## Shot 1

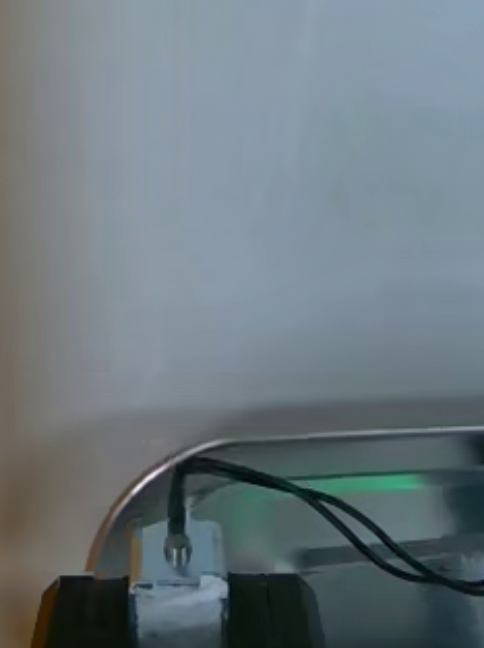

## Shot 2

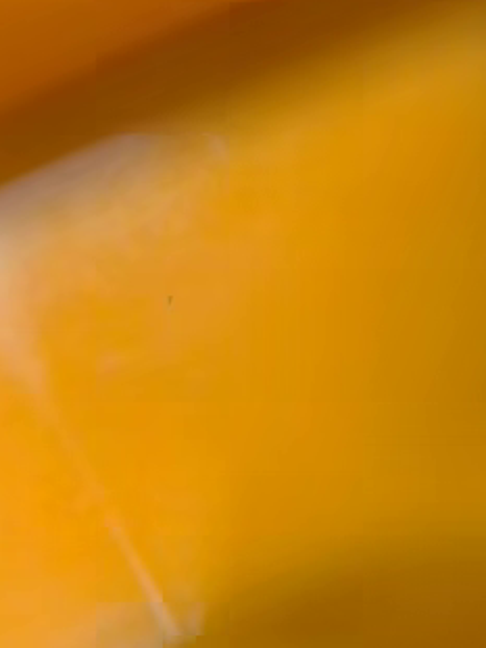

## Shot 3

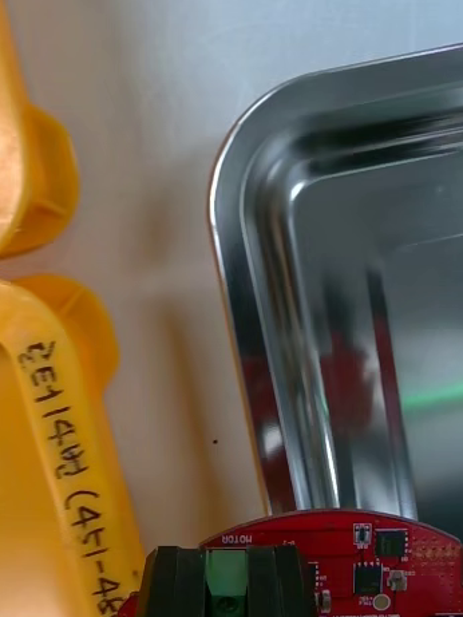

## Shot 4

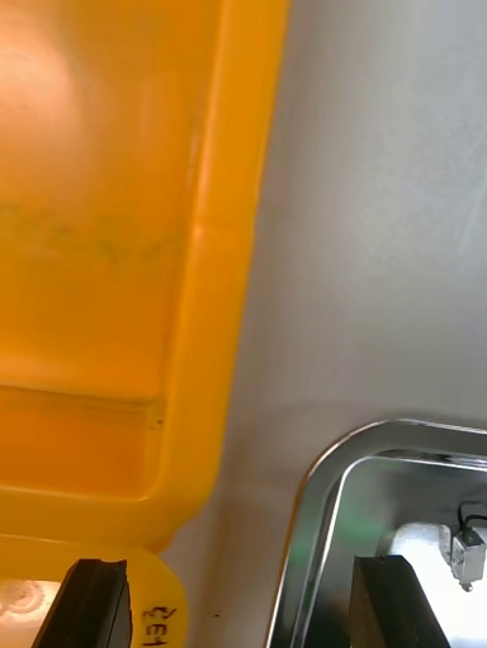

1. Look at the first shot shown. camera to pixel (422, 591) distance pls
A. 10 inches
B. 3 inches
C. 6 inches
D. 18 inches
A
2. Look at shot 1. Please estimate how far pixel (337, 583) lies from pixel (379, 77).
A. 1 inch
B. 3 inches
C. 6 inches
C
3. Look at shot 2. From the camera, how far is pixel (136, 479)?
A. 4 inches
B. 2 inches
A
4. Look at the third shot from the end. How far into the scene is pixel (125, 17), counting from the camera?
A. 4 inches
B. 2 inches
A
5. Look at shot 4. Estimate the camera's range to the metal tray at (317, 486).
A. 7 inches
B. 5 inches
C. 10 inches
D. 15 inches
A
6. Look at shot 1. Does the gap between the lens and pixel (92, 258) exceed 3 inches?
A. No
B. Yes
B
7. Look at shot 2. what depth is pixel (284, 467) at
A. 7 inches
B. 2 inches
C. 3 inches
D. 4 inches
D
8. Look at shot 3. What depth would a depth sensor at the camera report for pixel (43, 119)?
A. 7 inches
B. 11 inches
A
